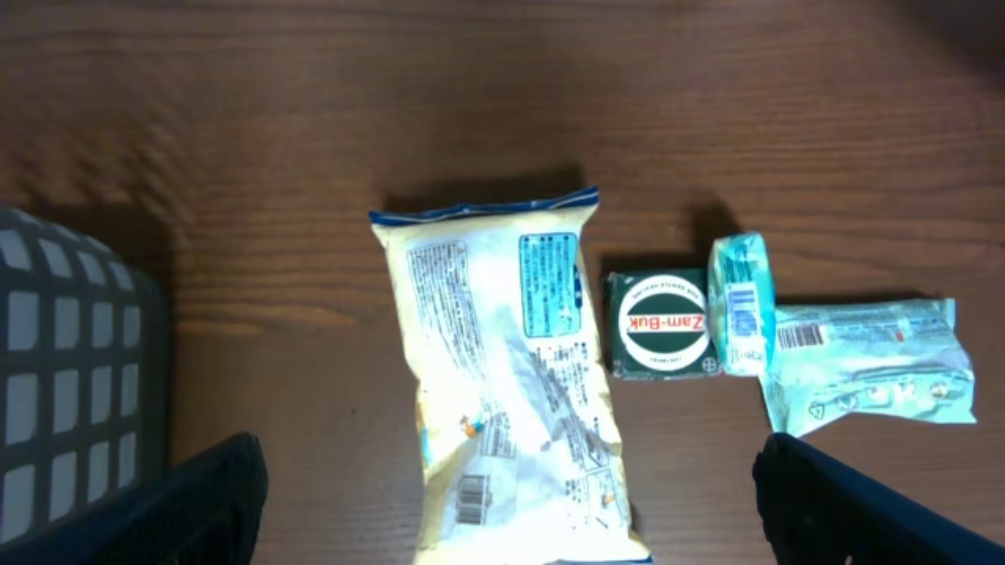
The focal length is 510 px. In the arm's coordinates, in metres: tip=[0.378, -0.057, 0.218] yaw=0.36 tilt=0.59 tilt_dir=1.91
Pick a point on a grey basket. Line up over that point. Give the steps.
Grey basket: pixel (85, 336)
Where the gripper would land: (498, 390)
Error right in the image ~ -0.192 m
Error up in the image ~ 0.026 m
Image right, in the arm's axes = (cos(yaw), sin(yaw)) = (cos(0.36), sin(0.36)) = (0.936, 0.352)
Image up, in the arm's axes = (-sin(yaw), cos(yaw)) = (-0.352, 0.936)
Move = error right * image right + error up * image up = -0.192 * (0.936, 0.352) + 0.026 * (-0.352, 0.936) = (-0.189, -0.043) m
Target = tip + move = (0.378, -0.057) + (-0.189, -0.043) = (0.189, -0.100) m
Distance to move = sqrt((-0.189)**2 + (-0.043)**2) = 0.194 m
Already lined up (within 0.02 m)? 0.194 >= 0.02, so no
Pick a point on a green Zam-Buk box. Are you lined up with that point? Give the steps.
Green Zam-Buk box: pixel (661, 342)
Where the gripper would land: (498, 390)
Error right in the image ~ 0.094 m
Error up in the image ~ 0.026 m
Image right, in the arm's axes = (cos(yaw), sin(yaw)) = (cos(0.36), sin(0.36)) = (0.936, 0.352)
Image up, in the arm's axes = (-sin(yaw), cos(yaw)) = (-0.352, 0.936)
Move = error right * image right + error up * image up = 0.094 * (0.936, 0.352) + 0.026 * (-0.352, 0.936) = (0.079, 0.057) m
Target = tip + move = (0.378, -0.057) + (0.079, 0.057) = (0.457, 0.000) m
Distance to move = sqrt(0.079**2 + 0.057**2) = 0.097 m
Lined up (within 0.02 m)? 0.097 >= 0.02, so no
